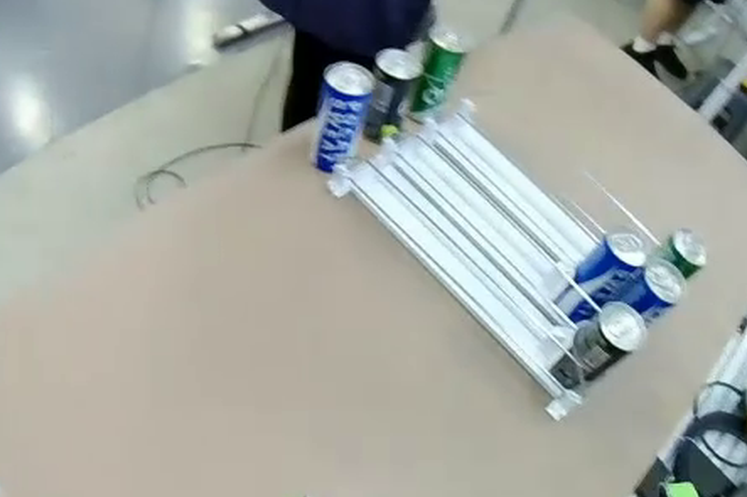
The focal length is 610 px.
To approach the Pepsi can at <609, 268> from the side away from the green can at <446, 51>, do I come in from the left or right, in the camera view? right
If we want the Pepsi can at <609, 268> and the green can at <446, 51> less likely to touch, which way should the green can at <446, 51> be nudged sideways in the picture, left or right? left
If your eyes travel down the frame, which of the Pepsi can at <609, 268> or the green can at <446, 51> is the final one they meet? the Pepsi can
